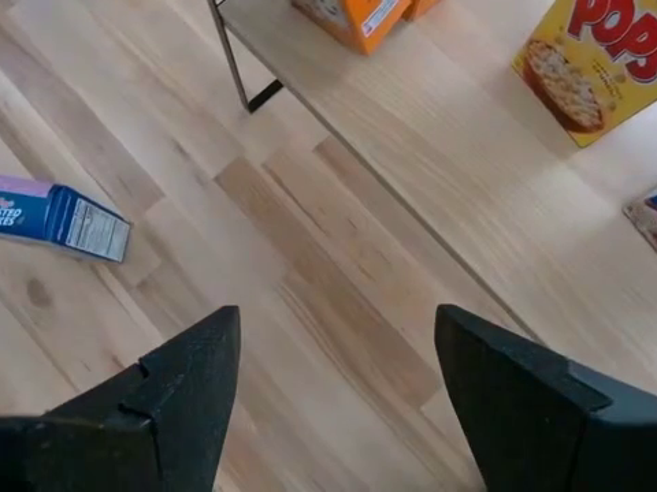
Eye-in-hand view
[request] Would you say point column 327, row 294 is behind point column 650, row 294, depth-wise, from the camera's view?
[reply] Yes
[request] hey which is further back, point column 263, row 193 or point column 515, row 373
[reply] Point column 263, row 193
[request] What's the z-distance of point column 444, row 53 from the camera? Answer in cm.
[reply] ~29.5 cm
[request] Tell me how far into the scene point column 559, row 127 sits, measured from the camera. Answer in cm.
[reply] ~28.8 cm
